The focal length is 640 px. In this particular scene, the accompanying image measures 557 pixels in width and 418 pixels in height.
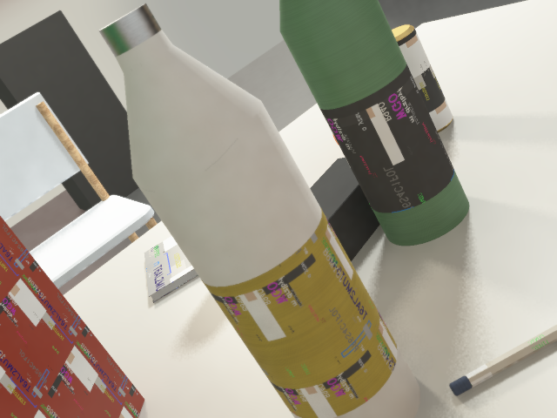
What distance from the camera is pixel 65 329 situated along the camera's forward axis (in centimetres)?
55.9

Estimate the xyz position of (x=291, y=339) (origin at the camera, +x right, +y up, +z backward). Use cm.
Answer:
(0.8, -7.8, -38.8)

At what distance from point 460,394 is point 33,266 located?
36.2 centimetres

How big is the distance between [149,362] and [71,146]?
1476 millimetres

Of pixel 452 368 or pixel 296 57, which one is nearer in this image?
pixel 452 368

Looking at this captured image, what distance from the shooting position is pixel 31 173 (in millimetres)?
1982

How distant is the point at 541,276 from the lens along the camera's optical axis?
0.49 meters

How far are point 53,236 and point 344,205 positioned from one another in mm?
1586

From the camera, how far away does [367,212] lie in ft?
2.21

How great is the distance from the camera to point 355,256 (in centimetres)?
65.6

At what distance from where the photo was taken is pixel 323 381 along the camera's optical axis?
401 millimetres

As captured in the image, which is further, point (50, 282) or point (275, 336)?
point (50, 282)

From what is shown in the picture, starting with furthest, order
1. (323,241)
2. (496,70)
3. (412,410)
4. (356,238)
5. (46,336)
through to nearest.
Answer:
(496,70), (356,238), (46,336), (412,410), (323,241)

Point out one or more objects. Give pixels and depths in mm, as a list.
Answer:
- bottle [255,232]: 360 mm

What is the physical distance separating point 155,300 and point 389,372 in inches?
17.61

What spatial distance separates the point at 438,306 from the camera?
1.713ft

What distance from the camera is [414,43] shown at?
0.77 metres

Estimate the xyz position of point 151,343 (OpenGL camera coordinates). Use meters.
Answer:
(-0.141, -0.149, -0.716)
